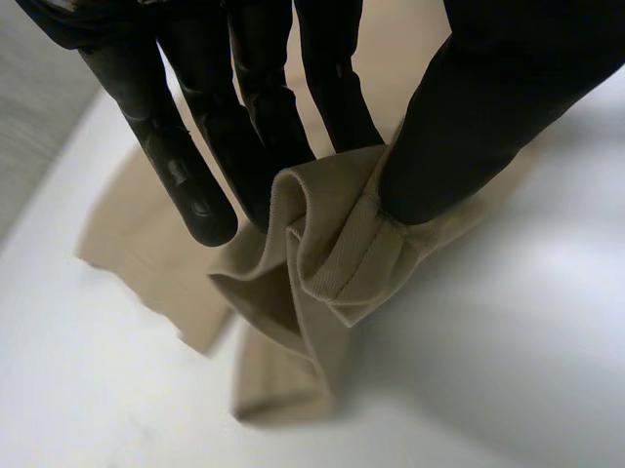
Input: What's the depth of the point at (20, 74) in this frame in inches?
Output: 26.1 in.
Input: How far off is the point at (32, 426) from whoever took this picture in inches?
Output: 14.4 in.
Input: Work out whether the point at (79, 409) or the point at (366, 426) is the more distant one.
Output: The point at (79, 409).
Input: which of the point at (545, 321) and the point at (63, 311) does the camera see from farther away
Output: The point at (63, 311).
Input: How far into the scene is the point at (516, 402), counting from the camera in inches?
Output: 7.5 in.
